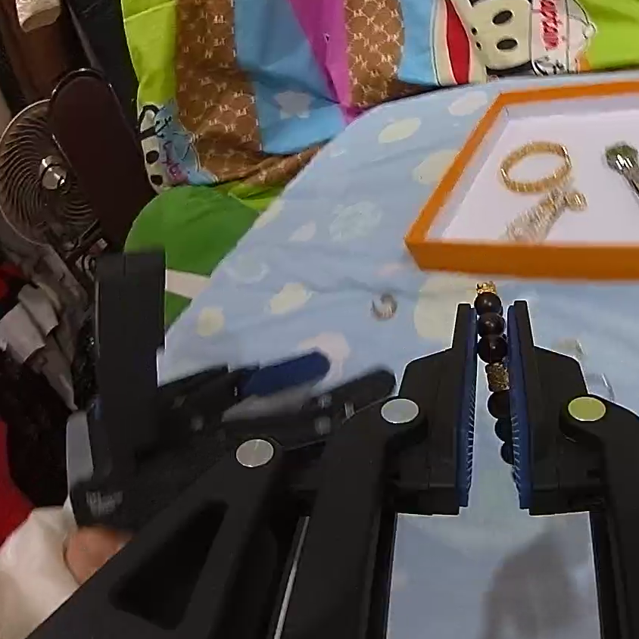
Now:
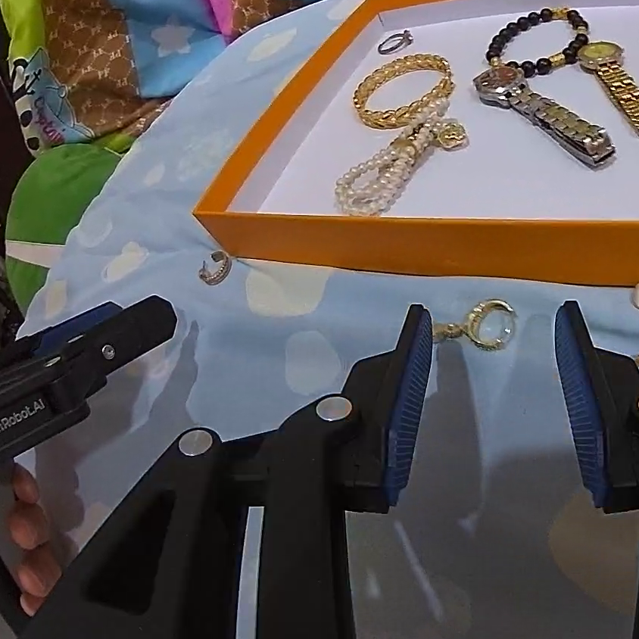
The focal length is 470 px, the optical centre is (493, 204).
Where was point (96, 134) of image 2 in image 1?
[219, 180]
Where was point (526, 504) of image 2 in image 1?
hidden
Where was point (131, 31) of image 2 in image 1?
[256, 93]
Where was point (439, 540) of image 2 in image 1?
hidden
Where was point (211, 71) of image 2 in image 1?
[343, 145]
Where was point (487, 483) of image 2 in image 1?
hidden
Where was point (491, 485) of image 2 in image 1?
hidden
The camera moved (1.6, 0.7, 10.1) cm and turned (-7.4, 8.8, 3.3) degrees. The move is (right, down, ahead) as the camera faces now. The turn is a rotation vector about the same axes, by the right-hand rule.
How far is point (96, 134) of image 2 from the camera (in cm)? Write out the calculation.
Match in image 1: (219, 180)
Lens distortion: too large to triangulate
Depth ≈ 46.2 cm
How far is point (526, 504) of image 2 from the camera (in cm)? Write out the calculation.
Match in image 1: hidden, so can't triangulate
Depth ≈ 10.4 cm
